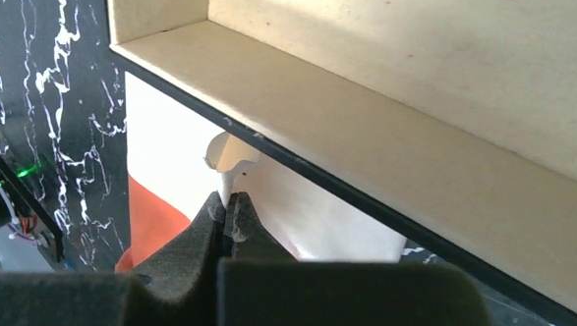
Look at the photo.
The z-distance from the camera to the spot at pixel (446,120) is 13cm.
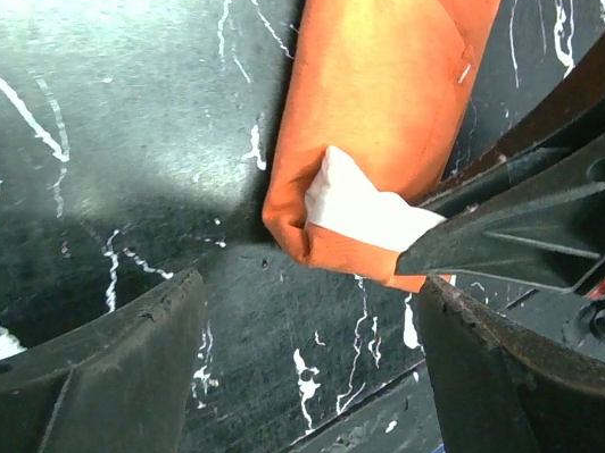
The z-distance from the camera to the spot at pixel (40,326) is 15cm.
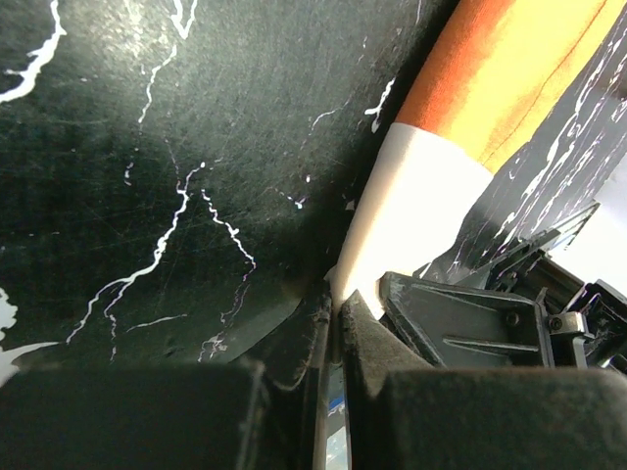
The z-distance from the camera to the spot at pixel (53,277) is 8cm.
